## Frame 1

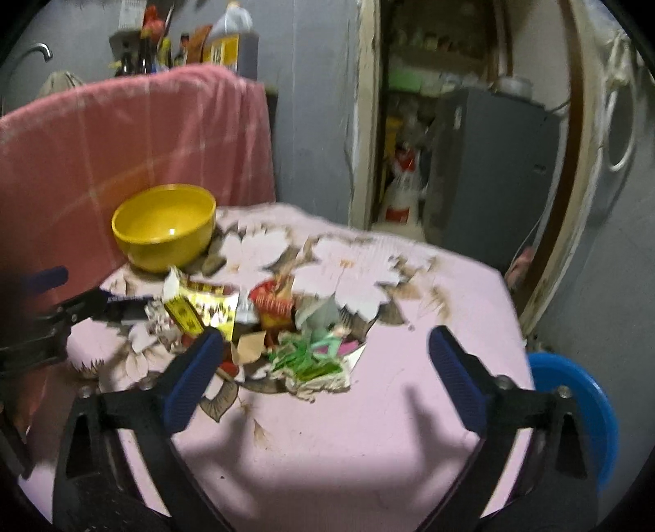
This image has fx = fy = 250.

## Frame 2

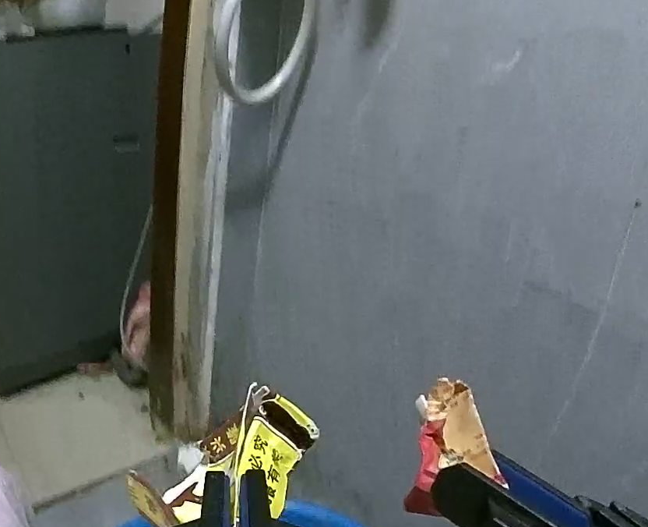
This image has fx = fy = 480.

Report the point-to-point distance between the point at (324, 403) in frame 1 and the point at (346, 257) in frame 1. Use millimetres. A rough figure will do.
146mm.
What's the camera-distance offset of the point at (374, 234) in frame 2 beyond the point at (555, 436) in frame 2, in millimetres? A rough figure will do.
170mm.
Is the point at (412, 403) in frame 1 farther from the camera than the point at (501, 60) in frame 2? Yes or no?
No.
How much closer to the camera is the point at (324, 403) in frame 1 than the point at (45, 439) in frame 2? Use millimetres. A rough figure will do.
723mm.
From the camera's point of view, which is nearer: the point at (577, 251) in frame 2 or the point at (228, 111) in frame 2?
The point at (577, 251) in frame 2.
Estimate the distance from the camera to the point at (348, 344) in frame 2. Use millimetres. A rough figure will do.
785mm.
